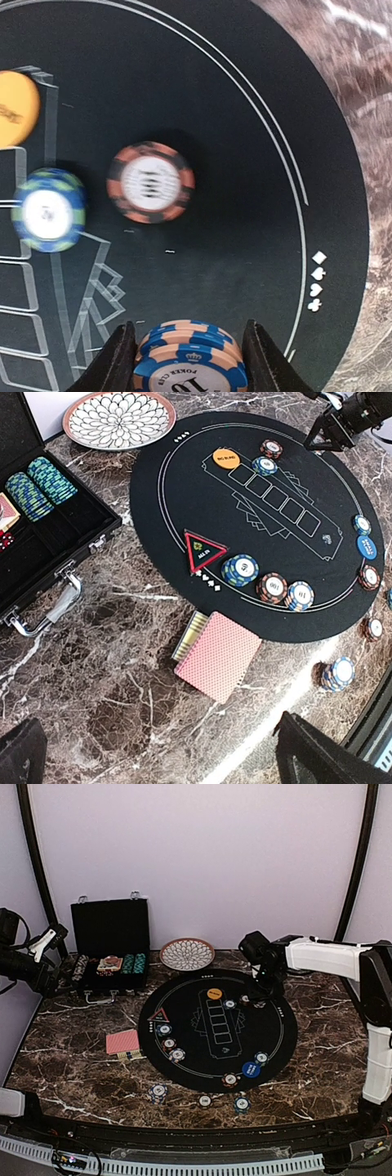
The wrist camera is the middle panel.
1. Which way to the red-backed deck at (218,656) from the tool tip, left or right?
right
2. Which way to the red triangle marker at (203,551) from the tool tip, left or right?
right
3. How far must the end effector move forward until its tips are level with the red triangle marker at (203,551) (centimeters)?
31.7 centimeters
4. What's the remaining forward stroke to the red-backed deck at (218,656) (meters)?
0.191 meters
